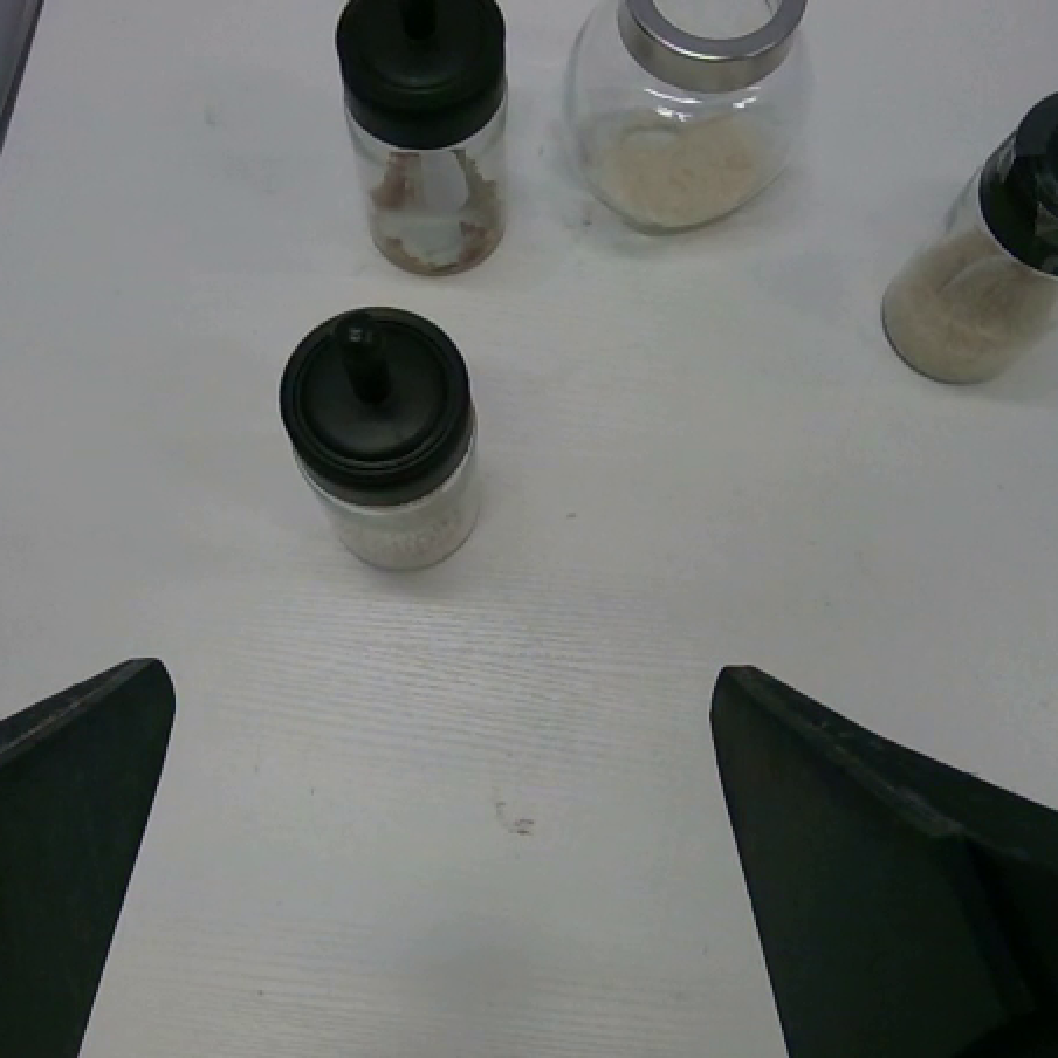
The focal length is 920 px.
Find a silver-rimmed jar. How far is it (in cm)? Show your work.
Pixel: (691, 115)
Edge pixels: (567, 117), (799, 117)
Size in the image = 799 - 567 = 232 px
Actual size ≈ 9.5 cm
Distance from the camera = focal length × actual size / size in the image = 920 × 9.5 / 232 = 37.7 cm
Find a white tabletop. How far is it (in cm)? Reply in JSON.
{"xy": [511, 935], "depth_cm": 35.0}
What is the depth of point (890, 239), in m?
0.42
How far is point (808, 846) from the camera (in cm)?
10.7
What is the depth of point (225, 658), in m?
0.38
